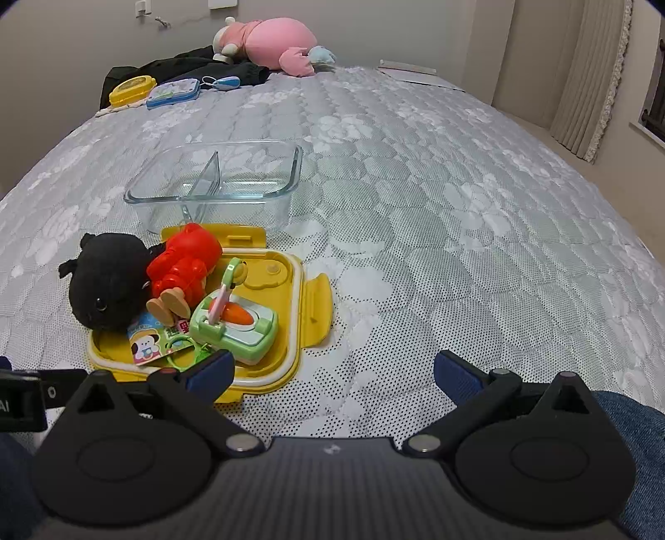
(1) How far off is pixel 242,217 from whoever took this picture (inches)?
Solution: 12.2 inches, roughly.
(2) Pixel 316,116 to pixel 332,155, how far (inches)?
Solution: About 7.7 inches, straight-line.
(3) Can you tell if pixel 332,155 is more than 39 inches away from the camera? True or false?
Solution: False
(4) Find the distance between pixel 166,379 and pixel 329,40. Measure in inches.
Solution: That's roughly 58.9 inches.
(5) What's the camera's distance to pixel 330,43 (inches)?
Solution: The depth is 43.2 inches.
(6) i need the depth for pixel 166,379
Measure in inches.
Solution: Close to 3.2 inches.
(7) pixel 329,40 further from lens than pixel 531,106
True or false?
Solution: False
